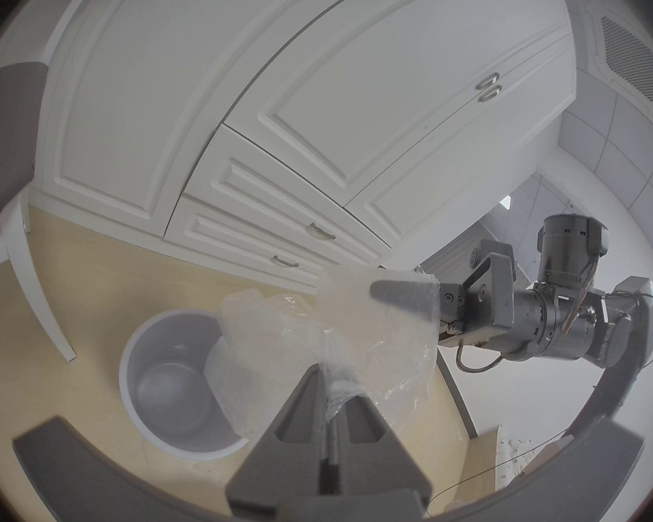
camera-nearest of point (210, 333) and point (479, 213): point (210, 333)
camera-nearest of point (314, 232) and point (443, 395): point (314, 232)
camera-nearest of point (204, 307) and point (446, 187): point (204, 307)
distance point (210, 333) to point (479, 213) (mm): 2609
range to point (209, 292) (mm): 578
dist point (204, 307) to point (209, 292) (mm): 57
